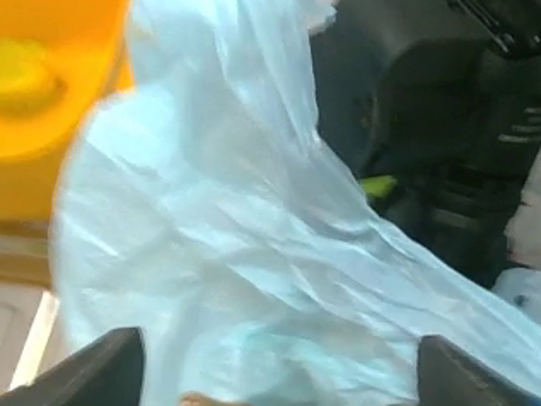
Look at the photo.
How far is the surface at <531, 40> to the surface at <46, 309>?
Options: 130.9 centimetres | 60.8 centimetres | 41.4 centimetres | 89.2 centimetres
41.4 centimetres
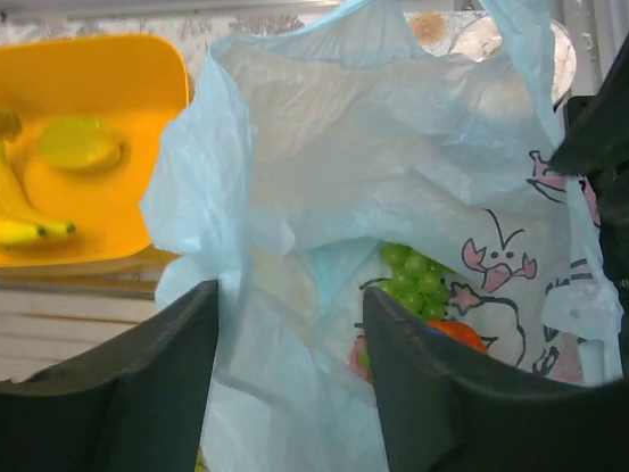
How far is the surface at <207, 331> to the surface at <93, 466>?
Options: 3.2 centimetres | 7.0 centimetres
7.0 centimetres
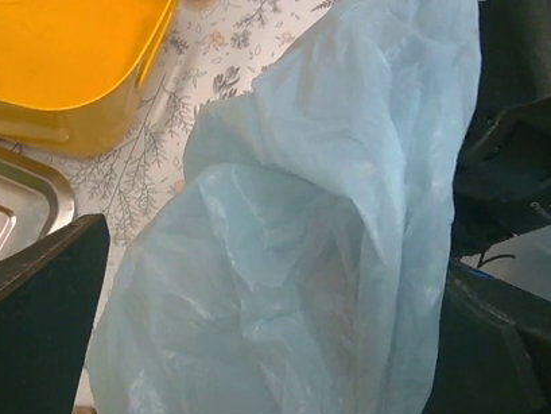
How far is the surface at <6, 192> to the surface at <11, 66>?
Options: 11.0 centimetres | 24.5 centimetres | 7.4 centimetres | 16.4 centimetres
11.0 centimetres
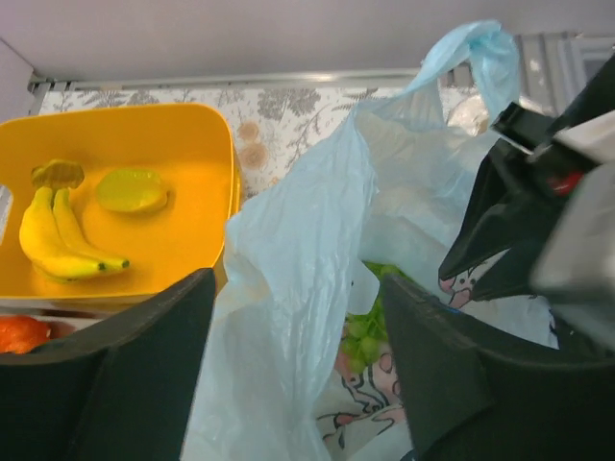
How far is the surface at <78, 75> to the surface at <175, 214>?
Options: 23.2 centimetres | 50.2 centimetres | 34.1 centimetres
34.1 centimetres
